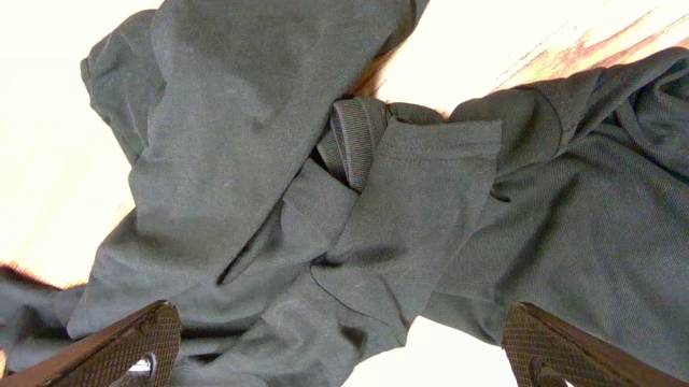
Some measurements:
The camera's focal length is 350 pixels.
Query: Do I correct left or right to get aligned with the fabric at pixel column 510, row 204?
Result: right
Query: Along the gripper's pointing direction, would the fabric at pixel column 510, row 204 lie beyond a 6 cm advance? Return a boolean.
Result: true
